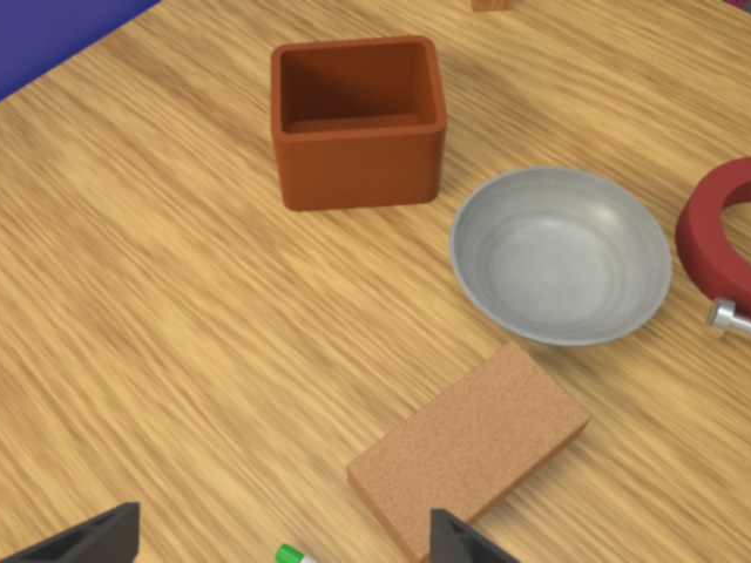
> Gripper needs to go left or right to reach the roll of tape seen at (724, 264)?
Right
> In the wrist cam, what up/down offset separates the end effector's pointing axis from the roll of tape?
0.064 m up
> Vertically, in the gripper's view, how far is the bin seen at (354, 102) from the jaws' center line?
0.178 m up
